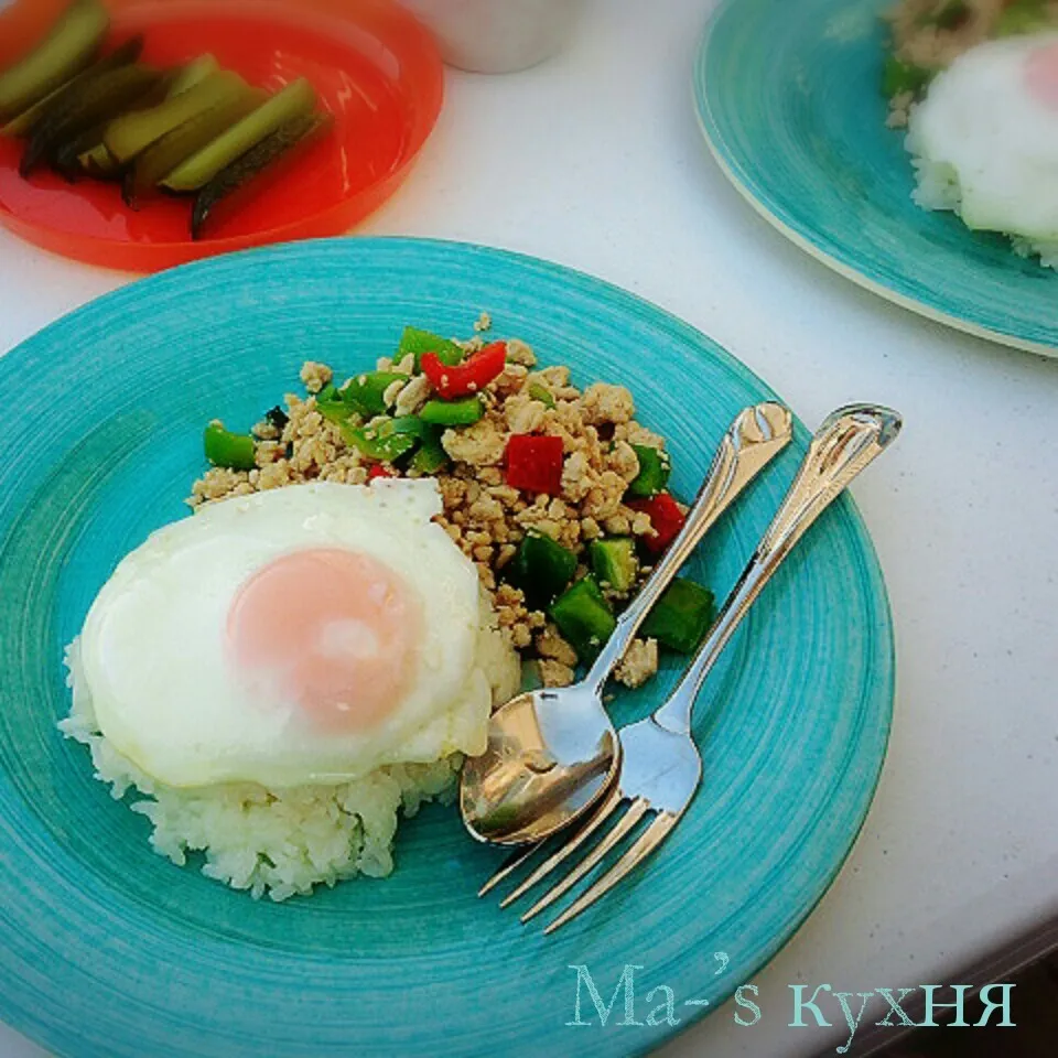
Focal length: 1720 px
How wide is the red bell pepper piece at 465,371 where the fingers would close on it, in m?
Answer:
0.010 m
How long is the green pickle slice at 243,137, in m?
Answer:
around 0.065 m
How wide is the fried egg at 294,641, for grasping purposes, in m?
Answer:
Approximately 0.108 m.
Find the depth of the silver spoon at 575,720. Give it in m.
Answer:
0.471 m or so.
